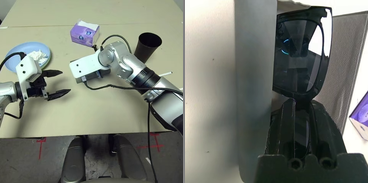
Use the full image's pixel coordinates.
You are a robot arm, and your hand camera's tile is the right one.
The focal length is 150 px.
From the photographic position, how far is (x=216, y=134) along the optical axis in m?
0.128

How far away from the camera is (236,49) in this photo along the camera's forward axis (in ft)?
0.369

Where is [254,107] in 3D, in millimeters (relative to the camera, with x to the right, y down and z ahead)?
(-16, 12, 114)

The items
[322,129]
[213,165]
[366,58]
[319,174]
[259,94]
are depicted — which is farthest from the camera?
[366,58]

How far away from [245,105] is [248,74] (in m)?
0.025

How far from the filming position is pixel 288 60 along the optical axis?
0.109 m

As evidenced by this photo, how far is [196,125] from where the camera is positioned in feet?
0.385

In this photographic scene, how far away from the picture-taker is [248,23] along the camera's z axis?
0.096 metres

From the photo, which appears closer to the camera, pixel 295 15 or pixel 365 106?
pixel 295 15

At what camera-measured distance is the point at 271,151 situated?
0.254 ft

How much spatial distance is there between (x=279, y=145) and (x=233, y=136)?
0.075 metres

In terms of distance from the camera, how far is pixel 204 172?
0.441 feet

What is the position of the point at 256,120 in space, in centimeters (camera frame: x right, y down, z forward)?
(-1.5, 2.3, 11.8)

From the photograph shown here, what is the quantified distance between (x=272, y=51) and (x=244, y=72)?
25mm

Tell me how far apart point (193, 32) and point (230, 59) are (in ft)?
0.093

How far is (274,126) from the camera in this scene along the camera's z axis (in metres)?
0.094

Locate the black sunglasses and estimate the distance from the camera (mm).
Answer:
(301, 53), 106 mm

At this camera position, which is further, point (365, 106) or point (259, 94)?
point (365, 106)
